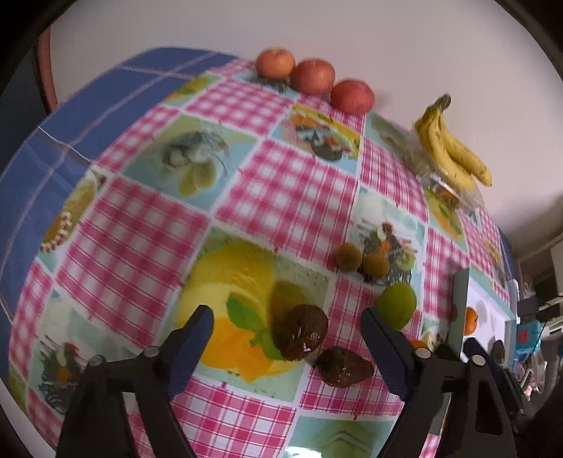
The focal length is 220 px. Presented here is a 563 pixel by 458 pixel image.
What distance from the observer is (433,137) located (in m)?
0.24

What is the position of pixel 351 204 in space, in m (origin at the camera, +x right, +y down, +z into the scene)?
(0.074, -0.048, 0.231)

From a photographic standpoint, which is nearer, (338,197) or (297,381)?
(297,381)

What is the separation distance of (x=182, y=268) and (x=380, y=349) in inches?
5.80

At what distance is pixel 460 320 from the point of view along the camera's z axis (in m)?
0.19

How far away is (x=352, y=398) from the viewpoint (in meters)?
0.15

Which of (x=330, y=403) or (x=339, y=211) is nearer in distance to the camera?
(x=330, y=403)

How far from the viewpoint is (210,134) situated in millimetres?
215

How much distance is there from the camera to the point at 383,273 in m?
0.19

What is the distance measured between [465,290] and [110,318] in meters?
0.39

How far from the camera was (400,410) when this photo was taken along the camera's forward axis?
0.515ft

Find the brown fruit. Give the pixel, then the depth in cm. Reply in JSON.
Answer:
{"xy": [299, 331], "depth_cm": 13.8}

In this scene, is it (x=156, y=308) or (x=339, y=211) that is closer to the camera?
(x=156, y=308)

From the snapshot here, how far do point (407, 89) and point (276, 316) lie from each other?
467 millimetres

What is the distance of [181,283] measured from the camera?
153 mm

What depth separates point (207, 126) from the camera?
0.22 meters

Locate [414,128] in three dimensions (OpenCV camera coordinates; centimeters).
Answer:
(22.5, -20.8, 28.4)

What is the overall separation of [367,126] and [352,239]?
253 millimetres
